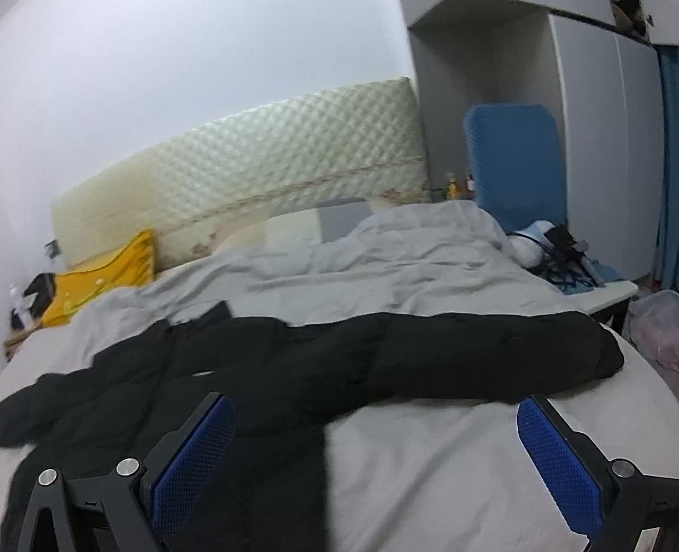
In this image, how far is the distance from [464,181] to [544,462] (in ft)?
4.72

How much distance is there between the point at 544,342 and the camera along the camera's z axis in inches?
14.91

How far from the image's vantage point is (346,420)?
15.39 inches

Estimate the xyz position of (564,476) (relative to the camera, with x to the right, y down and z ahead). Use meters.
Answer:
(0.060, 0.054, 0.064)

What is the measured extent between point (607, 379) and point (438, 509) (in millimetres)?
294

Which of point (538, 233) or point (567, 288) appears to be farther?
point (538, 233)

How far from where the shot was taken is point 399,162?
128.2cm

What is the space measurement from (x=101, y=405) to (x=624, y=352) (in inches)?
35.10

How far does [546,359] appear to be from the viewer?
361 millimetres

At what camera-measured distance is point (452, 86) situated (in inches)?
47.01

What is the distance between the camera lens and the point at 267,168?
125.0cm

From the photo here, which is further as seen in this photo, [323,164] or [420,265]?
[323,164]

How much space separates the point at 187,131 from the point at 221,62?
1.072 ft

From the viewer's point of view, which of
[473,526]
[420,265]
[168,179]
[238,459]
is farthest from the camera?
[168,179]

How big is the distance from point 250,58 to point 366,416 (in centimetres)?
137.3

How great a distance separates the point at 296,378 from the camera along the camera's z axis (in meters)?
0.44

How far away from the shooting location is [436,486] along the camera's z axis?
0.933 ft

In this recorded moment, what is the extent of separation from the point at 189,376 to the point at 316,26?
53.28 inches

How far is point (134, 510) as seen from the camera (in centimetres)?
5.0

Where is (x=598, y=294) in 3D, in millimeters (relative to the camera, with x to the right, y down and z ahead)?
(708, 40, 722)

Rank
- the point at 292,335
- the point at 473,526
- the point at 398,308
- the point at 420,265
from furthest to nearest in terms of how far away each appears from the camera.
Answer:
the point at 420,265, the point at 398,308, the point at 292,335, the point at 473,526

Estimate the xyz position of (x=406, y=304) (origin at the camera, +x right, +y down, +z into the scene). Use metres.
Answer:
(0.124, 0.052, 0.614)
